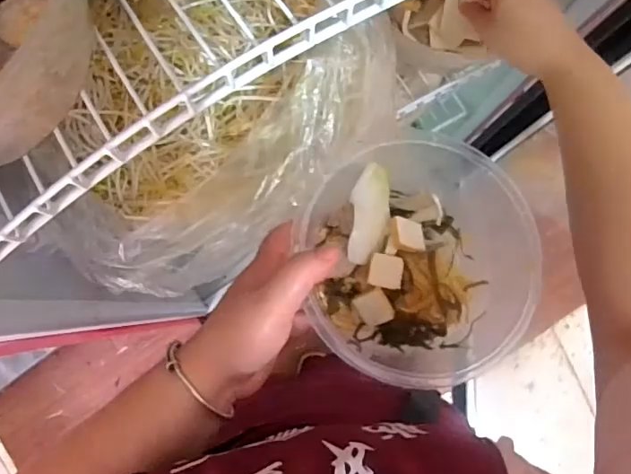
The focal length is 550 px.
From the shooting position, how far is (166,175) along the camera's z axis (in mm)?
471

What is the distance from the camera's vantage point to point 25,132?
224mm

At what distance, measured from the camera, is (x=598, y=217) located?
332mm

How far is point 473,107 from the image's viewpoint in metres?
0.820

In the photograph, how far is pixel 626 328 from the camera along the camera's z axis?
29.7 cm

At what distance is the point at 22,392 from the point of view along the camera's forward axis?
132.3 cm
